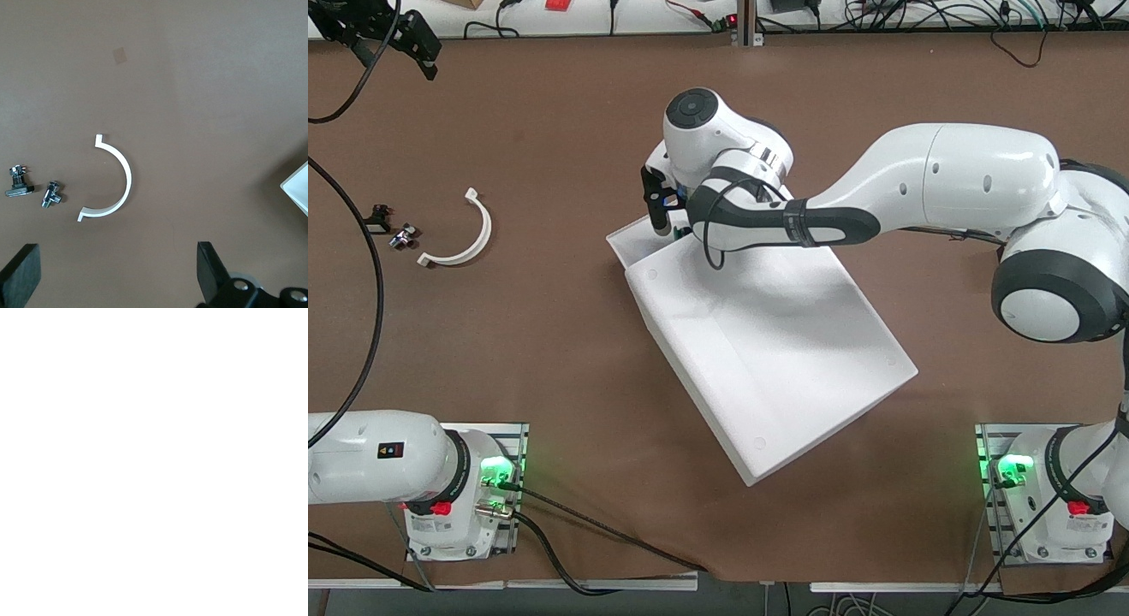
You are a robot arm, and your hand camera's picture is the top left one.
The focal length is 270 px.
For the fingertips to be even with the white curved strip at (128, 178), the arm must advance 39.8cm.
